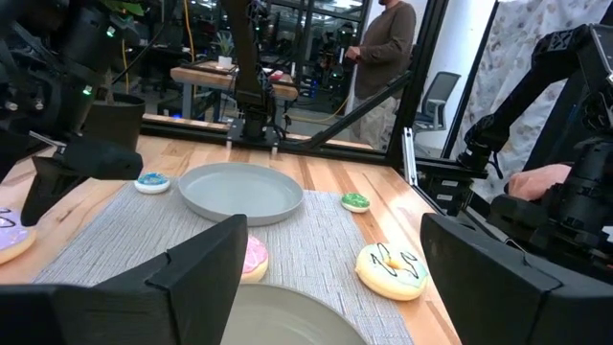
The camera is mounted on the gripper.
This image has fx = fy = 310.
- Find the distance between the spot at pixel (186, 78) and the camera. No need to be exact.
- 57 inches
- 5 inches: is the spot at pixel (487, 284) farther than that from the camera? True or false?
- False
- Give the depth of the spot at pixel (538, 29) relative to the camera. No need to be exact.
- 80 inches
